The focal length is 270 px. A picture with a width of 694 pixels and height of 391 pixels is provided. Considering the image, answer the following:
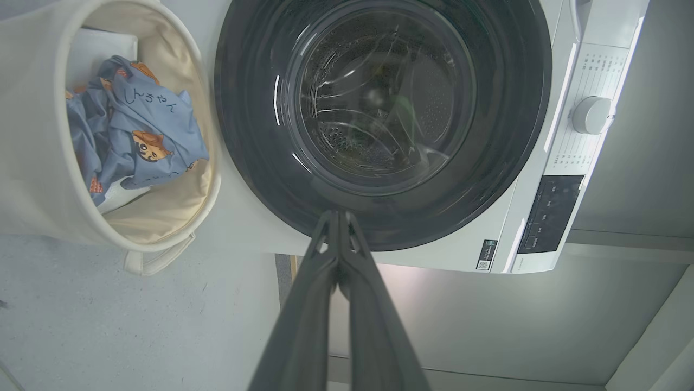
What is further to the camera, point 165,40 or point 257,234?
point 257,234

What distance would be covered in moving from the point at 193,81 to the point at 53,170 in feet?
0.820

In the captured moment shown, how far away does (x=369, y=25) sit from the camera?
407mm

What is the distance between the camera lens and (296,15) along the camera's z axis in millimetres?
386

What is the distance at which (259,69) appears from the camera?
411mm

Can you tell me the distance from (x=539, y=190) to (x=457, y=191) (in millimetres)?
149

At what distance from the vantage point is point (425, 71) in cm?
42.1

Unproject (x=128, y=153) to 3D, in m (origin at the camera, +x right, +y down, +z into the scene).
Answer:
(-0.265, -0.044, 0.312)

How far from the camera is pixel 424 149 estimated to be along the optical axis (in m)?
0.456

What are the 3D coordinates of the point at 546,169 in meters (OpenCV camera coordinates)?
(0.330, -0.035, 0.438)

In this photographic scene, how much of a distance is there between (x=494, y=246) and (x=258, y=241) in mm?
465

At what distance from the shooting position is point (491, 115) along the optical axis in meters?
0.405

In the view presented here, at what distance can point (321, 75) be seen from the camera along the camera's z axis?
44.5 centimetres

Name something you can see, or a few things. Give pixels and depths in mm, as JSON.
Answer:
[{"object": "perforated drum", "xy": [434, 92], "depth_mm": 429}]

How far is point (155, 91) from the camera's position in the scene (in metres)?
0.306

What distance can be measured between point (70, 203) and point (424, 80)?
46.9 centimetres

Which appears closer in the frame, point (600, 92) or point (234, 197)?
point (600, 92)
